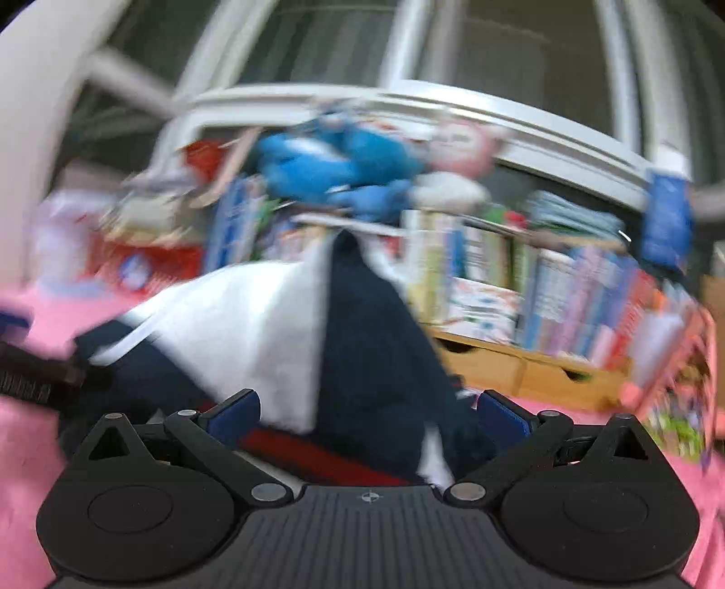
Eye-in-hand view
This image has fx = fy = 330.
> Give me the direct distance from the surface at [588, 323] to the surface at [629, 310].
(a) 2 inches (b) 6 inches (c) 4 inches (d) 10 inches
(c)
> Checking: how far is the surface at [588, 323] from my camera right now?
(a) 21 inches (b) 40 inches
(a)
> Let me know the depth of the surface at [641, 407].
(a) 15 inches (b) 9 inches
(a)
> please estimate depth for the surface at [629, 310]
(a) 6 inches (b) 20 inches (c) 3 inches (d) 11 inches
(b)
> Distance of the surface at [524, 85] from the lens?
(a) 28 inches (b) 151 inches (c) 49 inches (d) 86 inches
(a)
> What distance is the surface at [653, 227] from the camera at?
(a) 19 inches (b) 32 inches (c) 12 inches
(a)
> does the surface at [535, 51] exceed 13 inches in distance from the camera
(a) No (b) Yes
(b)
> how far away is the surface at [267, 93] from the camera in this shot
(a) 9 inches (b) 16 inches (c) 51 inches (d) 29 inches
(d)
